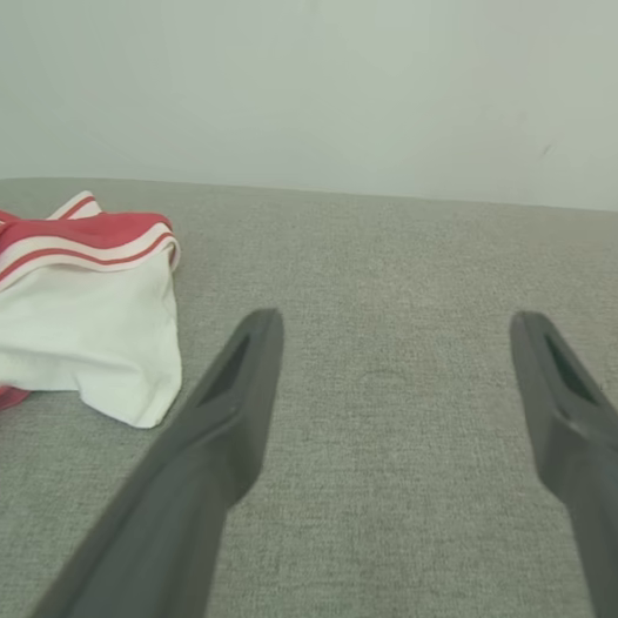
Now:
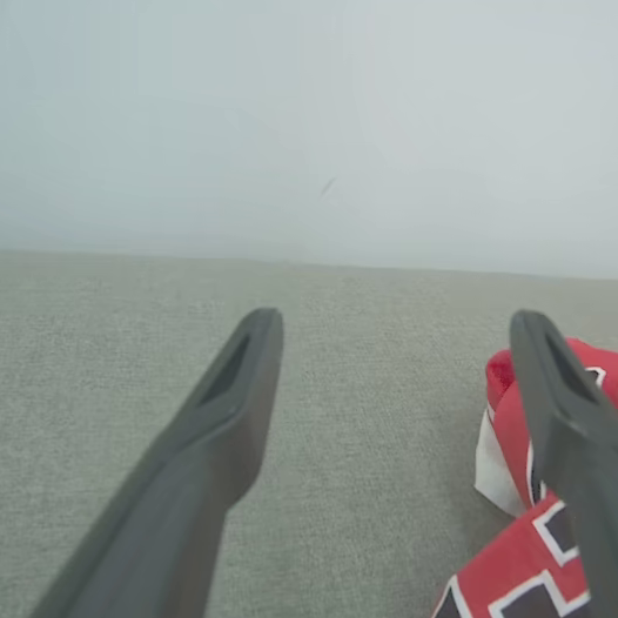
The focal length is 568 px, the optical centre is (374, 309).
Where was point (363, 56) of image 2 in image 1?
[573, 21]
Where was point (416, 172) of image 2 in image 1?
out of view
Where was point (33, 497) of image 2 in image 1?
[396, 311]
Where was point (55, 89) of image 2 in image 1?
[327, 79]
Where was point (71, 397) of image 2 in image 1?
[399, 264]
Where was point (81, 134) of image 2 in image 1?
[344, 113]
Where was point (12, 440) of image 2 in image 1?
[372, 283]
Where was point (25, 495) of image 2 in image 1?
[391, 309]
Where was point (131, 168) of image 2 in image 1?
[379, 138]
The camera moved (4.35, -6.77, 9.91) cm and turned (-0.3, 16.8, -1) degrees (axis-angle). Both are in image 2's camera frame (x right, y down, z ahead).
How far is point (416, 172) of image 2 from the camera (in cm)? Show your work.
Same point in image 1: out of view, so can't triangulate
Estimated depth ~ 58.3 cm
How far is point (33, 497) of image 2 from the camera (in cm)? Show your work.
Same point in image 1: (396, 311)
Lens distortion: too large to triangulate
Estimated depth ~ 19.7 cm
